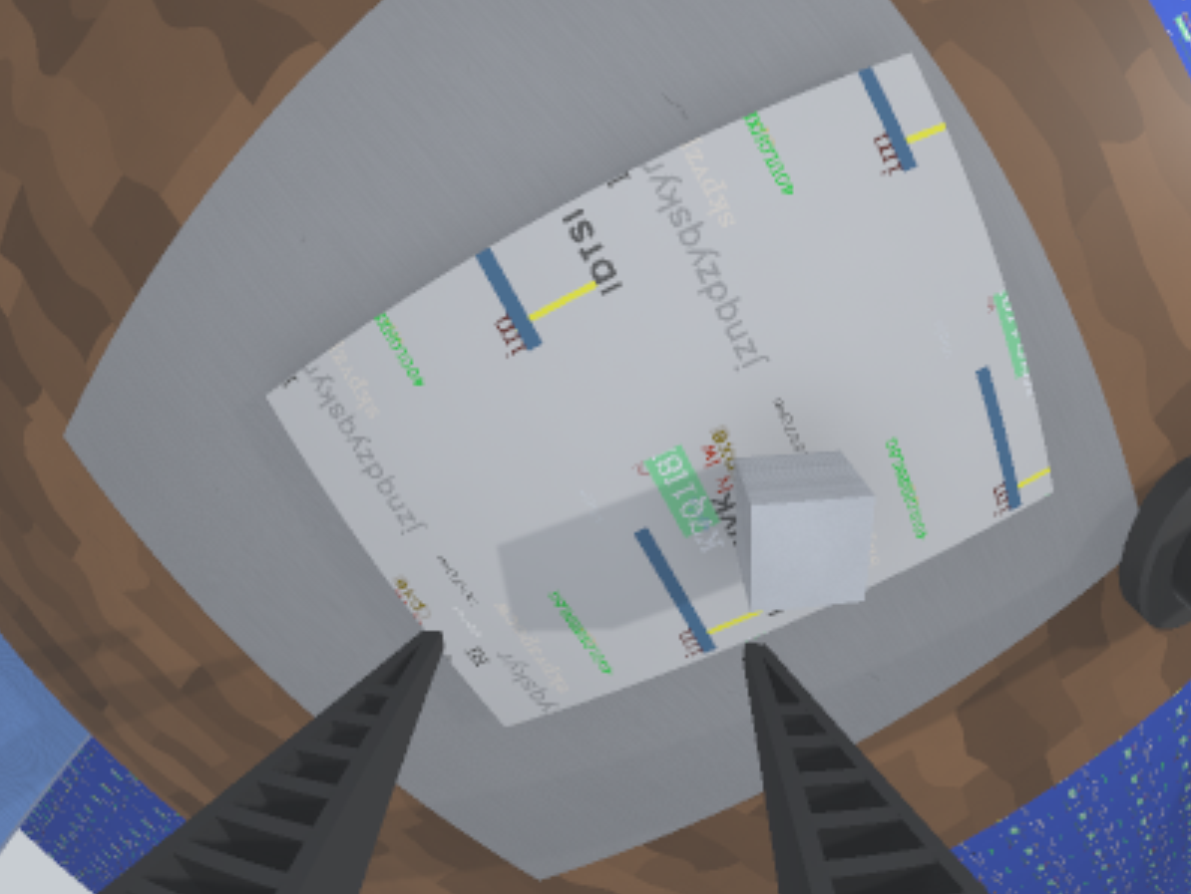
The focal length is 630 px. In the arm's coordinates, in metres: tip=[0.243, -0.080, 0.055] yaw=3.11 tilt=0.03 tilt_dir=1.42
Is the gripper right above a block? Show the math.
Block: at (803, 530)
Going straight down, the gripper lands at: (608, 507)
Error right in the image ≈ 0.058 m
Error up in the image ≈ 0.012 m, after correcting for the viewing angle (in raw pixels, the point is below the landing spot)
Image right, in the arm's axes = (cos(yaw), sin(yaw)) = (cos(3.11), sin(3.11)) = (-1.000, 0.032)
Image up, in the arm's axes = (-sin(yaw), cos(yaw)) = (-0.032, -1.000)
Move = error right × image right + error up × image up = 0.058 × (-1.000, 0.032) + 0.012 × (-0.032, -1.000) = (-0.058, -0.010) m
New position = tip + move = (0.243, -0.080) + (-0.058, -0.010) = (0.185, -0.090) m
Distance to move = √((-0.058)² + (-0.010)²) = 0.059 m
Lined up (within 0.02 m)? 0.059 ≥ 0.02, so no
